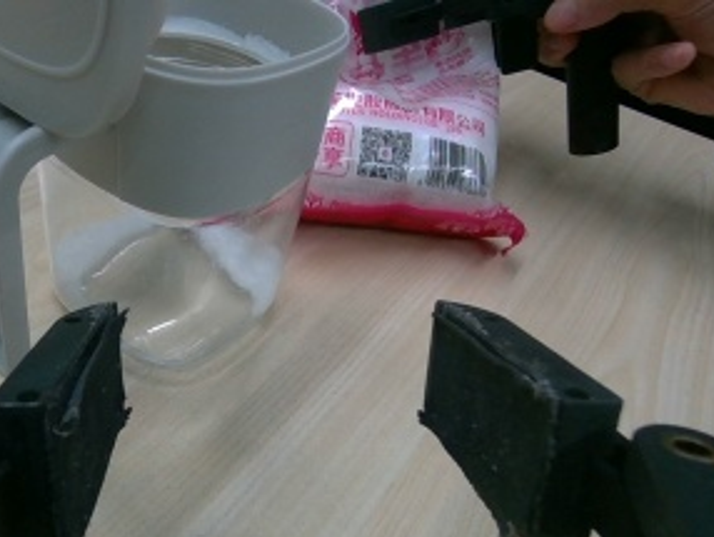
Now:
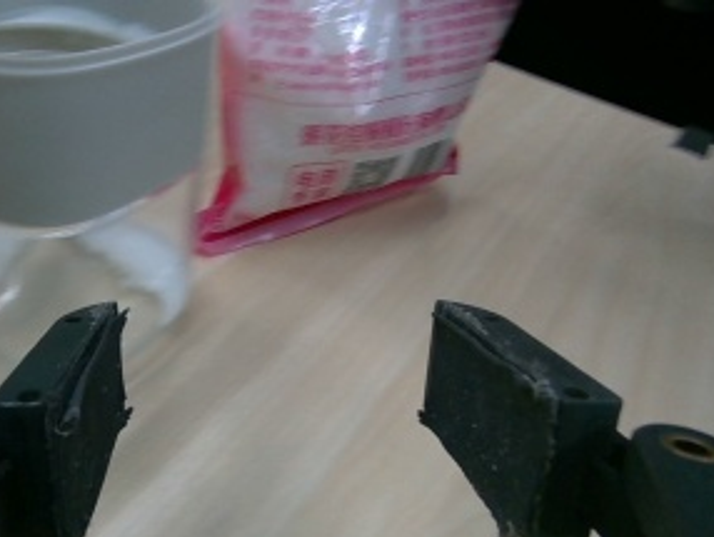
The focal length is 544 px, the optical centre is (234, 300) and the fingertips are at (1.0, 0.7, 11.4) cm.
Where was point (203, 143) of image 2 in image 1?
[315, 155]
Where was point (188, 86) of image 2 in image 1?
[310, 104]
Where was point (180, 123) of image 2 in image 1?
[304, 135]
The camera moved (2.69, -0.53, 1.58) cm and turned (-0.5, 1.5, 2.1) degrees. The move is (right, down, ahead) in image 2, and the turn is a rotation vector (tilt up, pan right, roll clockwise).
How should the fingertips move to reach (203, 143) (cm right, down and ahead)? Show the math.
Same point in image 1: (315, 155)
Lens distortion: small
With the camera's turn undone = (315, 155) rotated by (0.5, -1.5, -2.1) degrees = (295, 148)
Disparity in x = 295 - 203 = 92 px
Pixels from centre = 295 - 234 = 61 px
Depth = (focal length * move right - pixels from centre * move ahead) / disparity = (544 * 2.69 - 61 * 1.58) / 92 = (1463.36 - 96.38) / 92 = 1366.98 / 92 = 14.9 cm
Right of the camera = (x - centre x) * depth / focal length = (203 - 234) * 14.9 / 544 = -0.8 cm
Down from the camera = (y - centre y) * depth / focal length = (143 - 300) * 14.9 / 544 = -4.3 cm
From the fingertips = (right, down, depth) - fingertips = (-0.8, -4.3, 14.9) - (1.0, 0.7, 11.4) = (-1.8, -5.0, 3.5) cm
If I closed now, would that point be between the fingertips? no
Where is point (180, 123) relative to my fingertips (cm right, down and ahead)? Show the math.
Same point in image 1: (304, 135)
Lens distortion: small
With the camera's turn undone = (304, 135) rotated by (0.5, -1.5, -2.1) degrees = (284, 128)
Disparity in x = 284 - 180 = 104 px
Pixels from centre = 284 - 234 = 50 px
Depth = (focal length * move right - pixels from centre * move ahead) / disparity = (544 * 2.69 - 50 * 1.58) / 104 = (1463.36 - 79) / 104 = 1384.36 / 104 = 13.3 cm
Right of the camera = (x - centre x) * depth / focal length = (180 - 234) * 13.3 / 544 = -1.3 cm
Down from the camera = (y - centre y) * depth / focal length = (123 - 300) * 13.3 / 544 = -4.3 cm
From the fingertips = (right, down, depth) - fingertips = (-1.3, -4.3, 13.3) - (1.0, 0.7, 11.4) = (-2.3, -5.0, 1.9) cm
If I closed now, would that point be between the fingertips? no
